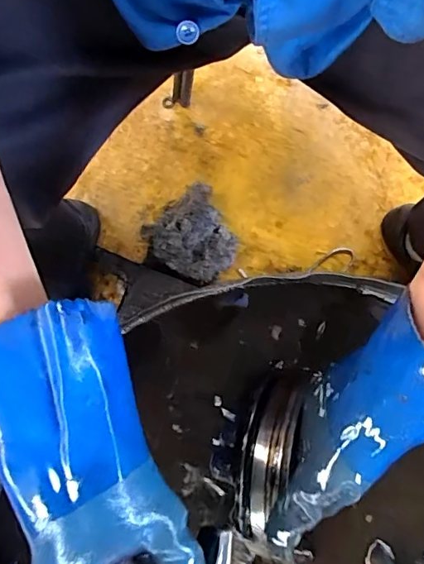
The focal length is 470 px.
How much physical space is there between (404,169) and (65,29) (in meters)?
0.66

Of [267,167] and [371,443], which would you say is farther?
[267,167]

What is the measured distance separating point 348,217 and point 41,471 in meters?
0.69

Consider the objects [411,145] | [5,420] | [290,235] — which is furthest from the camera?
[290,235]

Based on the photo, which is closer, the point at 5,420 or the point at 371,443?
the point at 5,420

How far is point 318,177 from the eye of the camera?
85.2cm

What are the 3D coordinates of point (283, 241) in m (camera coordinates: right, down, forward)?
(0.126, -0.075, 0.826)

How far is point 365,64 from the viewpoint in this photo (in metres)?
0.45

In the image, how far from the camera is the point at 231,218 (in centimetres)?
83.3

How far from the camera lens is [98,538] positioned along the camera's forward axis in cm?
26.3

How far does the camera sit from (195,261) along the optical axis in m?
0.81

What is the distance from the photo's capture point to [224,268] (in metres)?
0.81

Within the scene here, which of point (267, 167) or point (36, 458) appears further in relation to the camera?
point (267, 167)

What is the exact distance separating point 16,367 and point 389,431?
0.24 meters

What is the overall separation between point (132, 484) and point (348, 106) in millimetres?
406

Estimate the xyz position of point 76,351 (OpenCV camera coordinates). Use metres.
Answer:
(-0.076, 0.037, 0.275)

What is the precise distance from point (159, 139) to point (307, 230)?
318mm

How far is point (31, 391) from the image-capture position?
0.888 ft

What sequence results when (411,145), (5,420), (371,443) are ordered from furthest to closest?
(411,145) → (371,443) → (5,420)

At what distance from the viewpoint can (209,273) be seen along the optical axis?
31.97 inches

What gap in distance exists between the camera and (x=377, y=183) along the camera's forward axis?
0.84 metres

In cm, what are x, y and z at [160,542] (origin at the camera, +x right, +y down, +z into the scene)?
(-2.8, 14.0, 27.3)

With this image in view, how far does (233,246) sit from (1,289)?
0.57 metres
